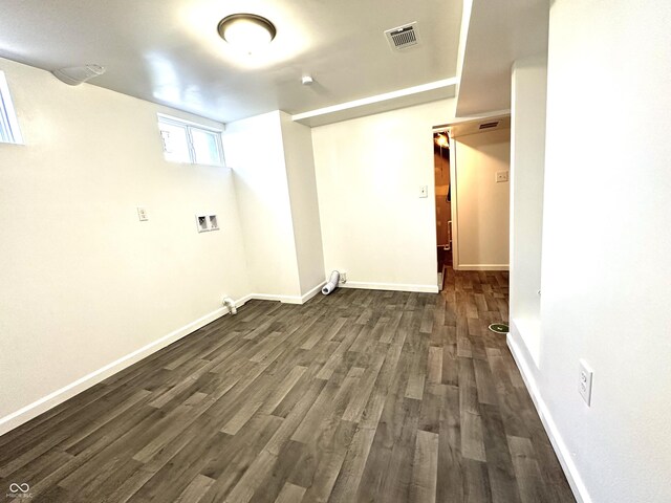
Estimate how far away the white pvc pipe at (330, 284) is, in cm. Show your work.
Edge pixels: (339, 271), (324, 295)
True span ~ 39.0 cm
Span in the image = sqrt((339 - 324)**2 + (295 - 271)**2) = 28 px
Focal length ~ 280 px
Distance = focal length * true span / span in the image = 280 * 39.0 / 28 = 390.0 cm
